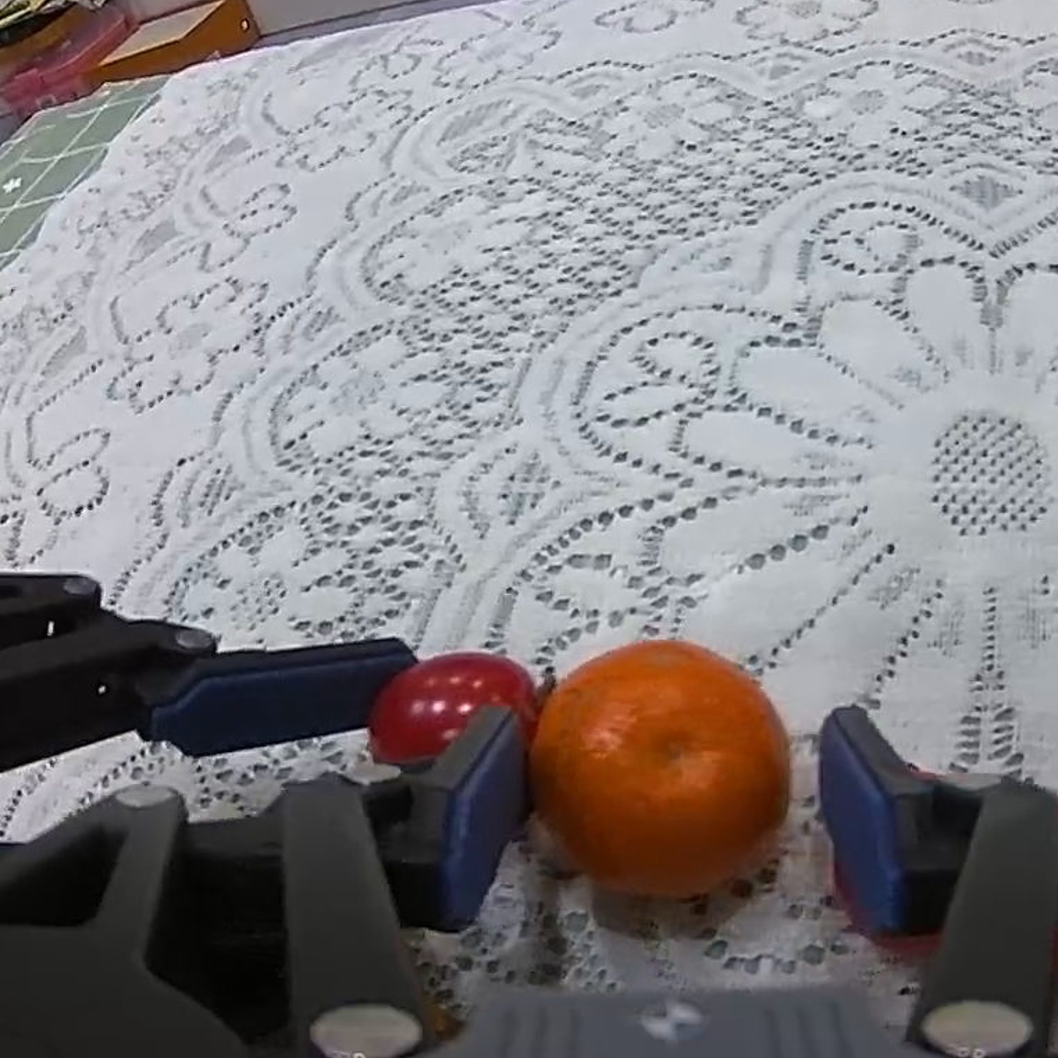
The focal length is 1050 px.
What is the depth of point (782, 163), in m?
0.333
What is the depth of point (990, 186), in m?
0.298
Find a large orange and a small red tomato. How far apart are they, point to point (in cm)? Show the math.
Large orange: pixel (662, 751), depth ≈ 13.9 cm
Small red tomato: pixel (423, 706), depth ≈ 18.3 cm
Gap in the image plane ≈ 4.4 cm
Depth gap = 18.3 - 13.9 = 4.4 cm
Distance = √(gap in the image plane² + depth gap²) = √(4.4² + 4.4²) = 6.2 cm
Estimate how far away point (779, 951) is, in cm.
16.8
